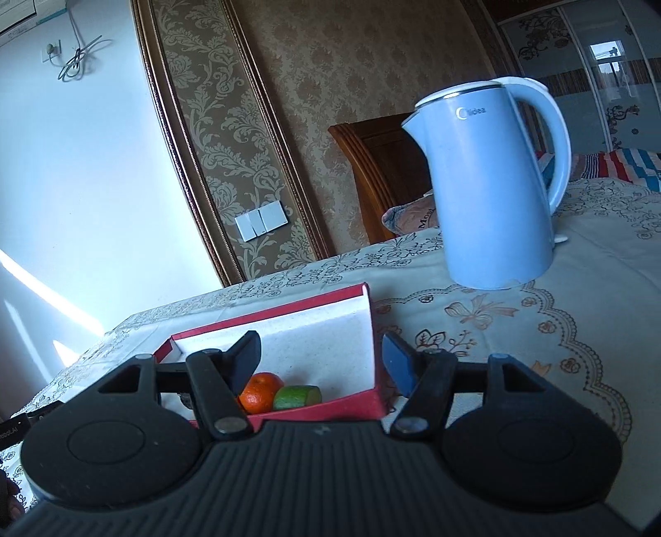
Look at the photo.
What distance separates point (433, 146) from the camera? (in m)
Answer:
That's 0.315 m.
Give me the depth of point (353, 329). (in m)
Answer:
I'd estimate 0.342 m.
I wonder if point (445, 24) is further away from the camera than point (66, 273). (Y/N)
Answer:
Y.
From where this photo was taken, how far away is point (123, 220)? (in m)
Answer:
I'd estimate 0.867 m.
Point (333, 128): less than 0.9 m from camera? (Y/N)
Answer:
N.
Depth to point (464, 27), please. (in m)
Answer:
1.734 m.
Measure how far point (353, 329) and point (66, 273) are from each other. (in m)
Answer:
Just about 1.006 m.
